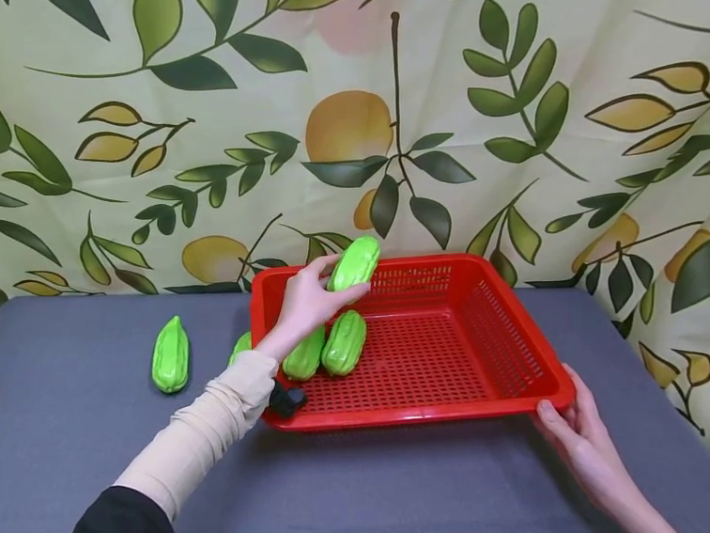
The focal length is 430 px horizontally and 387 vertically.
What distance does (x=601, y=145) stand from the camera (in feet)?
1.927

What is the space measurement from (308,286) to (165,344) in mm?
255

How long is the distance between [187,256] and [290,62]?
365mm

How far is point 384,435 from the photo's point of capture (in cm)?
56.7

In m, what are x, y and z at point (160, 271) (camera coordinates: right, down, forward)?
(-0.322, 0.009, 0.680)

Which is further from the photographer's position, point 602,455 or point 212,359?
point 212,359

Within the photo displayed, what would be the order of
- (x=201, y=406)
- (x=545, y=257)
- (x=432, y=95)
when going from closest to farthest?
(x=201, y=406) < (x=432, y=95) < (x=545, y=257)

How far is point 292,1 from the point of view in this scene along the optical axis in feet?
1.324

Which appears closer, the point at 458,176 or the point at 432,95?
the point at 432,95

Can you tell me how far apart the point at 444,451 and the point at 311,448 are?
16.2 cm

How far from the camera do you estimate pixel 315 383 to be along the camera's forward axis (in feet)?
2.003

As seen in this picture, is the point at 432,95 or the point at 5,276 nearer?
the point at 432,95

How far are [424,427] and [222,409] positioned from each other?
292 millimetres

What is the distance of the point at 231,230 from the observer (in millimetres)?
626

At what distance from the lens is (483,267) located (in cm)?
67.0

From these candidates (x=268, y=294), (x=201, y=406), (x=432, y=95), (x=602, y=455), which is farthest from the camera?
(x=268, y=294)

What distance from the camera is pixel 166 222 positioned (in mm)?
597

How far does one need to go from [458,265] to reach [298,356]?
0.285 metres

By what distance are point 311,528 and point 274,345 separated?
0.234 m

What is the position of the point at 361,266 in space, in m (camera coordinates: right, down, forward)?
(0.006, -0.001, 0.549)

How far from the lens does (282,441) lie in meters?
0.552

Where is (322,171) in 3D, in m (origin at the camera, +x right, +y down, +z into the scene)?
(-0.041, -0.134, 0.556)

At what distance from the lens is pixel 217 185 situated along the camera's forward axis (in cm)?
56.1
